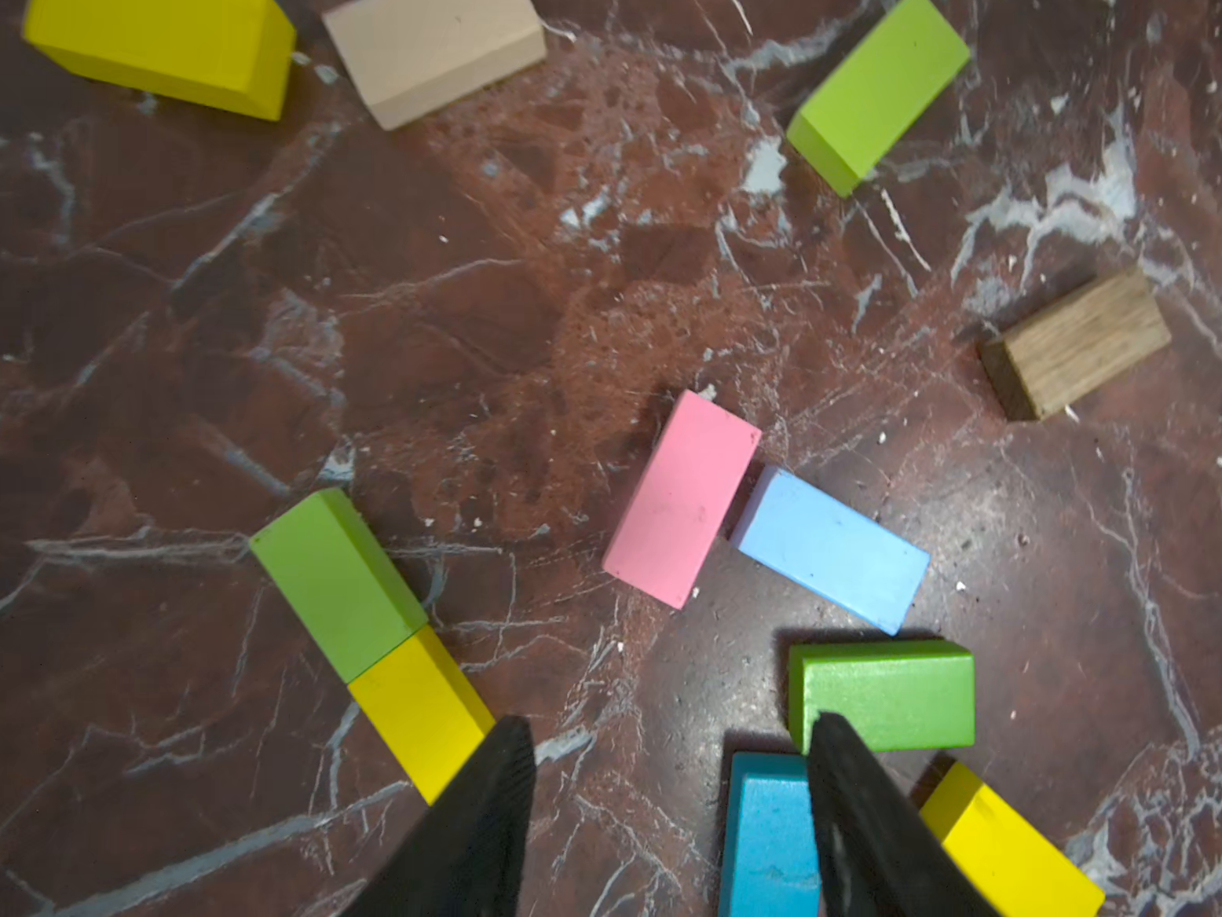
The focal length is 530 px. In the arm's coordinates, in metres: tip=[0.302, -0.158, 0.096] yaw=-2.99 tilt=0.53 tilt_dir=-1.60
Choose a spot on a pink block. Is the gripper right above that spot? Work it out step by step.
Pink block: at (703, 450)
Going straight down, the gripper lands at: (645, 616)
Offset right in the image: about 0.018 m
Offset up in the image: about 0.053 m
Image right, in the arm's axes = (cos(yaw), sin(yaw)) = (cos(-2.99), sin(-2.99)) = (-0.989, -0.151)
Image up, in the arm's axes = (-sin(yaw), cos(yaw)) = (0.151, -0.989)
Move = offset right * image right + offset up * image up = 0.018 * (-0.989, -0.151) + 0.053 * (0.151, -0.989) = (-0.010, -0.055) m
Target = tip + move = (0.302, -0.158) + (-0.010, -0.055) = (0.292, -0.213) m
Distance to move = sqrt((-0.010)^2 + (-0.055)^2) = 0.056 m
Lined up (within 0.02 m)? 0.056 >= 0.02, so no
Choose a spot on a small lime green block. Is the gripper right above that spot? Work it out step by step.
Small lime green block: at (897, 686)
Going straight down, the gripper lands at: (645, 616)
Offset right in the image: about 0.083 m
Offset up in the image: about -0.021 m
Image right, in the arm's axes = (cos(yaw), sin(yaw)) = (cos(-2.99), sin(-2.99)) = (-0.989, -0.151)
Image up, in the arm's axes = (-sin(yaw), cos(yaw)) = (0.151, -0.989)
Move = offset right * image right + offset up * image up = 0.083 * (-0.989, -0.151) + (-0.021) * (0.151, -0.989) = (-0.085, 0.008) m
Target = tip + move = (0.302, -0.158) + (-0.085, 0.008) = (0.217, -0.150) m
Distance to move = sqrt((-0.085)^2 + 0.008^2) = 0.085 m
Lined up (within 0.02 m)? 0.085 >= 0.02, so no
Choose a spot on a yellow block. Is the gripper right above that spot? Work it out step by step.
Yellow block: at (190, 38)
Going straight down, the gripper lands at: (645, 616)
Offset right in the image: about -0.134 m
Offset up in the image: about 0.166 m
Image right, in the arm's axes = (cos(yaw), sin(yaw)) = (cos(-2.99), sin(-2.99)) = (-0.989, -0.151)
Image up, in the arm's axes = (-sin(yaw), cos(yaw)) = (0.151, -0.989)
Move = offset right * image right + offset up * image up = -0.134 * (-0.989, -0.151) + 0.166 * (0.151, -0.989) = (0.158, -0.144) m
Target = tip + move = (0.302, -0.158) + (0.158, -0.144) = (0.460, -0.302) m
Distance to move = sqrt(0.158^2 + (-0.144)^2) = 0.214 m
Lined up (within 0.02 m)? 0.214 >= 0.02, so no
